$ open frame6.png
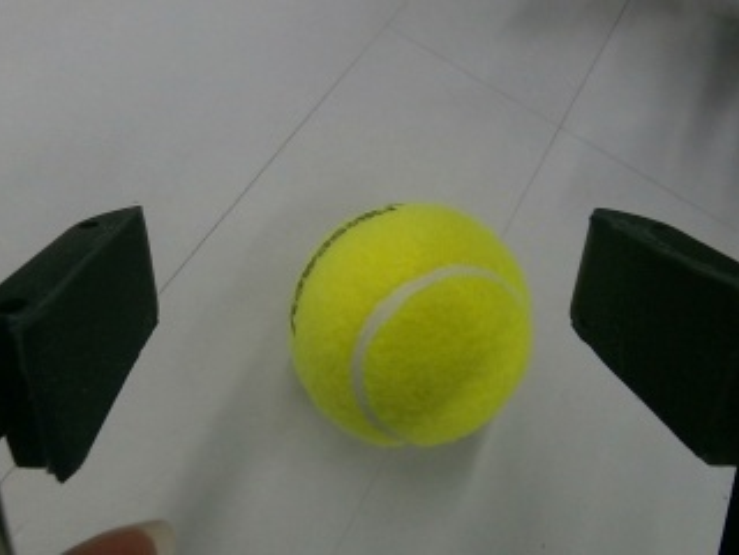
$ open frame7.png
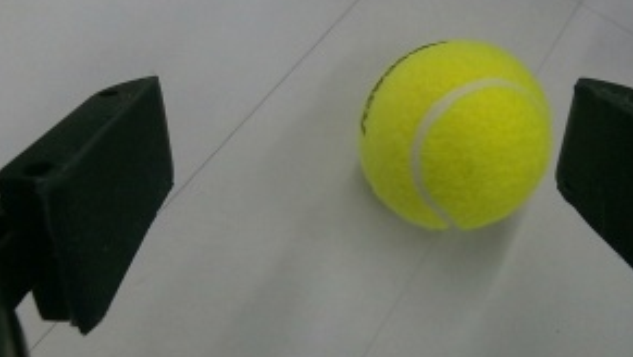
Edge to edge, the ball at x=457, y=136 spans 2.4 inches.
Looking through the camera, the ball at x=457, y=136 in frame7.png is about 5.5 inches away.
